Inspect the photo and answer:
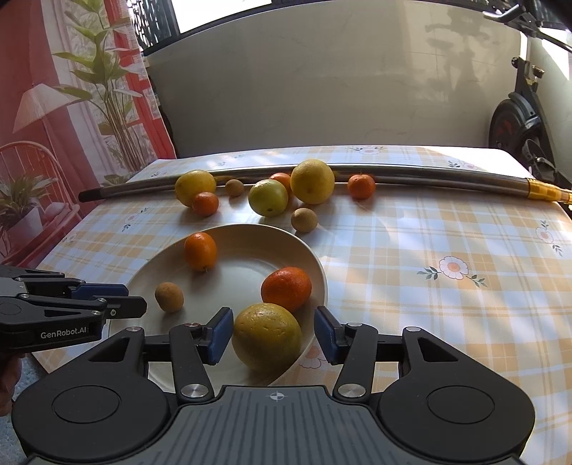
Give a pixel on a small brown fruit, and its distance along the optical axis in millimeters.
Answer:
(169,297), 229 millimeters

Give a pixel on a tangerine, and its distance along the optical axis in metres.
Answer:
(286, 289), 0.192 metres

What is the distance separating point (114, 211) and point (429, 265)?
0.548 m

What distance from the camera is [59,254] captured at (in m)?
0.404

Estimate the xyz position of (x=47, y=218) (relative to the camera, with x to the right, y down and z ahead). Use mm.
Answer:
(-767, -107, 660)

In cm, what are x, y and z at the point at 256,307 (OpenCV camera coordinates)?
(-1.0, 3.2, 14.7)

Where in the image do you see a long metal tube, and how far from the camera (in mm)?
(429, 175), 307 mm

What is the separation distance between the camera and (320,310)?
124 mm

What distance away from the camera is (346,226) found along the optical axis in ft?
0.959

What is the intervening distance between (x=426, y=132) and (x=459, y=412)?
1.533 m

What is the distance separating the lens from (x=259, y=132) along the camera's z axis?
150.3 centimetres

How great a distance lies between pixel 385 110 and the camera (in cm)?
118.4

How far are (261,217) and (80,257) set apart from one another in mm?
322

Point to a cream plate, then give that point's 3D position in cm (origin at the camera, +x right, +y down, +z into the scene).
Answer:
(249, 257), at (-2.5, 0.8, 27.6)

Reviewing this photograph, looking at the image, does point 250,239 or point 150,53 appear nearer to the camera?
point 250,239

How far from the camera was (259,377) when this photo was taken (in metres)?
0.168

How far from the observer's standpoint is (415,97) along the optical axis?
3.521 ft

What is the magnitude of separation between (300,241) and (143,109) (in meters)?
1.040

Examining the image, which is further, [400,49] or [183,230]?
[400,49]

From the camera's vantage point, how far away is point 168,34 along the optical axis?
4.179 feet

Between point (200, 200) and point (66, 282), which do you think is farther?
point (200, 200)

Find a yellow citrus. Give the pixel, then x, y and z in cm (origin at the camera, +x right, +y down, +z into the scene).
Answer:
[267, 336], at (-0.3, 4.5, 13.4)
